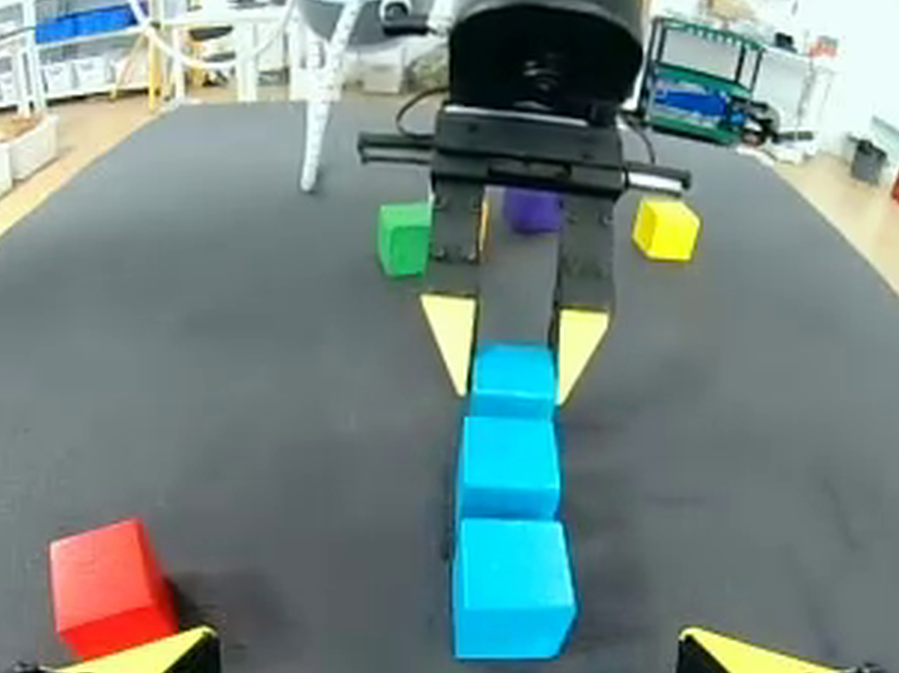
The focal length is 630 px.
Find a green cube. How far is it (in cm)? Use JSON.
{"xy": [403, 218], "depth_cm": 32.0}
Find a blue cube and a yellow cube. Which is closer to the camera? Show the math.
Blue cube: at (516, 603), depth ≈ 15.7 cm
Yellow cube: at (668, 224), depth ≈ 37.0 cm
Comparison: 15.7 < 37.0
Closer: blue cube
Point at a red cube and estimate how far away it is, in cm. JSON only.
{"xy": [105, 576], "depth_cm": 14.3}
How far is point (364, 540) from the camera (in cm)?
20.1
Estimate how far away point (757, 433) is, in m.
0.26
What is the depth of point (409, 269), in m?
0.33
